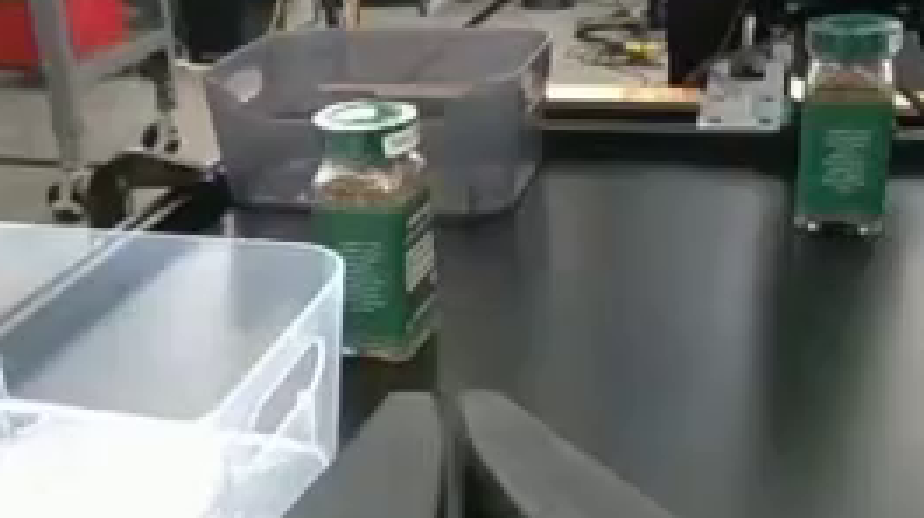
Before the grasp: does the green-lidded jar at (369, 190) fit within a 0.1 m grip aperture?

yep

How far does the green-lidded jar at (369, 190) extend at its longest, in metres? Just the number.

0.110

Between the grey bin and the green-lidded jar at (369, 190), which is further from where the shot was taken?

grey bin

